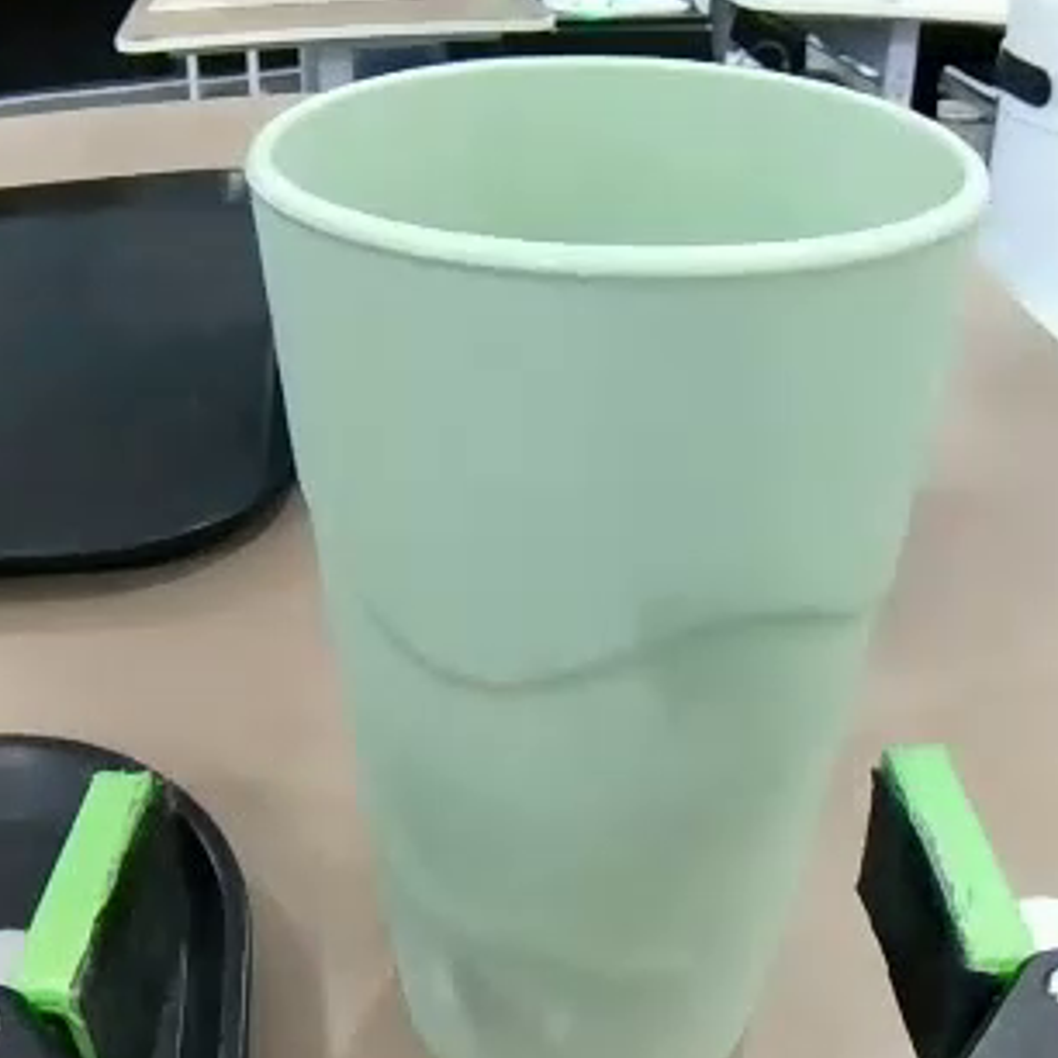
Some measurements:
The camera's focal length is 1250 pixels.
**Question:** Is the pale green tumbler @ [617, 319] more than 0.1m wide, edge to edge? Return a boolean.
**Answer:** False

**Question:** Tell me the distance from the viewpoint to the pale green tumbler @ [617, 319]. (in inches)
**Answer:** 4.3in from the camera.

